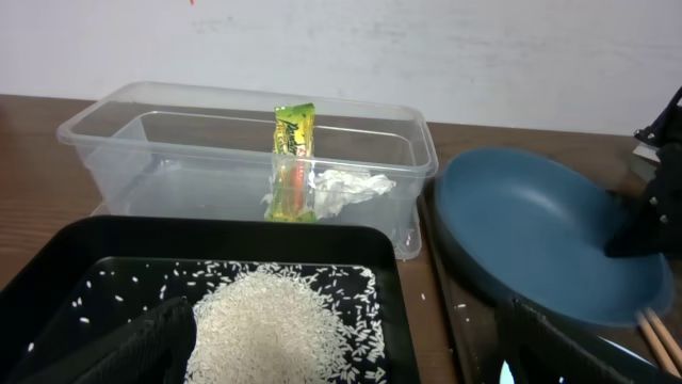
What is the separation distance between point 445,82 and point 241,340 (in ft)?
1.658

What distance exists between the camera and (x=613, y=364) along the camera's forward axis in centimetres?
6.3

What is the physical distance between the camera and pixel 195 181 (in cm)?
30.2

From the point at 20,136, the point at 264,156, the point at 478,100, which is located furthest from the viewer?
the point at 478,100

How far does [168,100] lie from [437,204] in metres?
0.316

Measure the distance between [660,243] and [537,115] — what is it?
385 mm

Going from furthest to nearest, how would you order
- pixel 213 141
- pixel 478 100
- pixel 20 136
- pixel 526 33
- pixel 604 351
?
pixel 478 100 > pixel 526 33 > pixel 20 136 > pixel 213 141 > pixel 604 351

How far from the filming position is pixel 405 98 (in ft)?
1.955

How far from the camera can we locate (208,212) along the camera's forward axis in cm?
32.8

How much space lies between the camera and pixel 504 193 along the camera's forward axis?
418mm

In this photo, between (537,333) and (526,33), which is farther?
(526,33)

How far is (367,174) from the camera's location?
284 millimetres

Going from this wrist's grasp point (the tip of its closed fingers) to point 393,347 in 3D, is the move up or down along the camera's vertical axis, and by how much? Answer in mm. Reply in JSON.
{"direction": "down", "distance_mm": 80}

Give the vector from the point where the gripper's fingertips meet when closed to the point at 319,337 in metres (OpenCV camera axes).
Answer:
(-0.017, 0.075, 0.163)

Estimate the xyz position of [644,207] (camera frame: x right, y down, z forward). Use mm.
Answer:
(263, 13, 300)

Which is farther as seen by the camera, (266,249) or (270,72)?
(270,72)

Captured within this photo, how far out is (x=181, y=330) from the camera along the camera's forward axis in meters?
0.089

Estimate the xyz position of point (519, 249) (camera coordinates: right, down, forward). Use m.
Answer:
(0.183, 0.059, 0.358)

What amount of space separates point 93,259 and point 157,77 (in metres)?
0.379

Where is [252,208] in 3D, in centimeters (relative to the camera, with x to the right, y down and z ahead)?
(-8.5, 1.5, 32.1)

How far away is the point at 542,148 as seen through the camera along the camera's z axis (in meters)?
0.568

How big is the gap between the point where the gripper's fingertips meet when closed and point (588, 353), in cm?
5.6

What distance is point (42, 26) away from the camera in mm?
524

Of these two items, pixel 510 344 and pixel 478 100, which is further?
pixel 478 100

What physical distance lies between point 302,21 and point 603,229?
478 millimetres

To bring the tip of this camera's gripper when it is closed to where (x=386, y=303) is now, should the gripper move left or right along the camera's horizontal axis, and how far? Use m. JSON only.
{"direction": "right", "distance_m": 0.036}

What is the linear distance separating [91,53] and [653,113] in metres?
0.967
